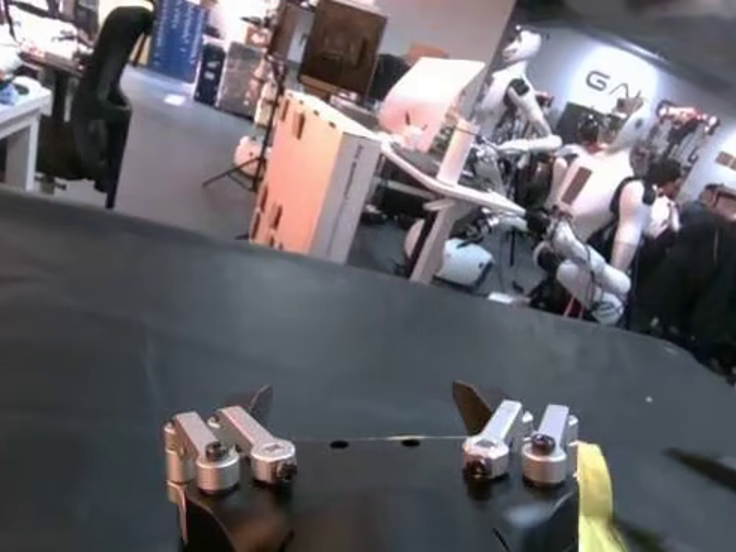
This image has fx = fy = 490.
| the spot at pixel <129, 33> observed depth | 1.58 metres |
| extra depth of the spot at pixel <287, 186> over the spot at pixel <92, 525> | 1.34 metres |
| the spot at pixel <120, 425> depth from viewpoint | 0.30 metres |
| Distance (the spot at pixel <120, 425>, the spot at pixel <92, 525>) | 0.07 metres |
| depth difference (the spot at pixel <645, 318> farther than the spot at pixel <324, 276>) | 2.39 metres |
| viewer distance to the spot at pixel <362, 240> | 3.38 metres |
